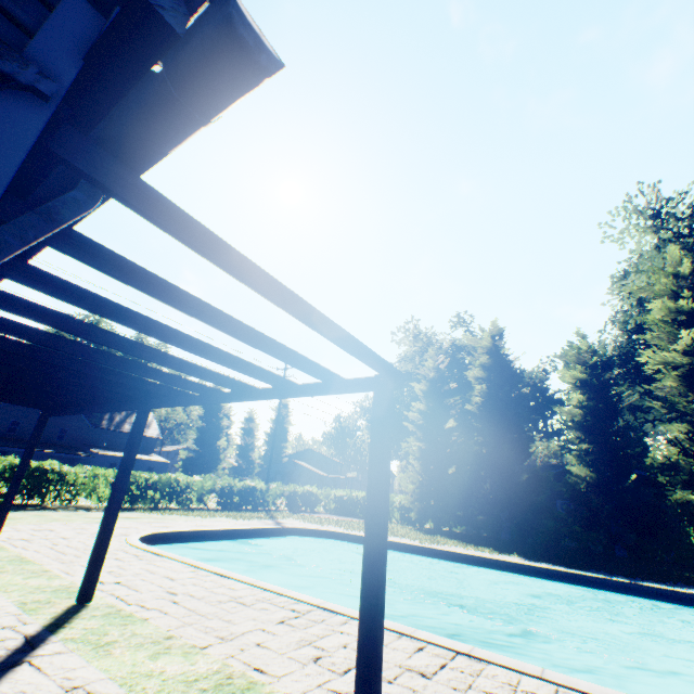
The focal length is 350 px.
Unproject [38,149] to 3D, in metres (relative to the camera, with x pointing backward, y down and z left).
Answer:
(-1.25, -0.71, 1.11)

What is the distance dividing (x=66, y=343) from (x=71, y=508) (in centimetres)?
1674

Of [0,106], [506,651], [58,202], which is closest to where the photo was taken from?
[0,106]

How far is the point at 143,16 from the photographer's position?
115 cm

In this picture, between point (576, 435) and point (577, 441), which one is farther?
point (576, 435)

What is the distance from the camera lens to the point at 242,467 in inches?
2702

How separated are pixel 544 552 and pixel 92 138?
2073 centimetres

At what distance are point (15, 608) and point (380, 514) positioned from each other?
534 centimetres

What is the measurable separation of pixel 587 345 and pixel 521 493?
9.78 m

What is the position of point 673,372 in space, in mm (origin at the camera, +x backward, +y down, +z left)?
(-17641, 1295, -16621)

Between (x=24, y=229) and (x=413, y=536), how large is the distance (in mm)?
19743

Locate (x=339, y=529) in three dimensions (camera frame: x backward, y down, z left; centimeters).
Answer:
(-1769, 931, 36)

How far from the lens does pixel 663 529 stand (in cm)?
1584

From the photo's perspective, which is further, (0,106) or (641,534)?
(641,534)

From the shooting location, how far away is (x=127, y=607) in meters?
5.04

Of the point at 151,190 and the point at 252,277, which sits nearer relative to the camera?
the point at 151,190

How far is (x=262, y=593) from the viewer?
629 centimetres

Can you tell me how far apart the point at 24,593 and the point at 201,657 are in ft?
11.4

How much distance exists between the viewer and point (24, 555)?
723 centimetres

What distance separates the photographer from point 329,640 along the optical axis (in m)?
4.62

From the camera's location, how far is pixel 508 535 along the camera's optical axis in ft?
66.9

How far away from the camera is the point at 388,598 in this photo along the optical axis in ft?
47.8

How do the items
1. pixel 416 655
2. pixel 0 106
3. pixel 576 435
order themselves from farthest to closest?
pixel 576 435
pixel 416 655
pixel 0 106
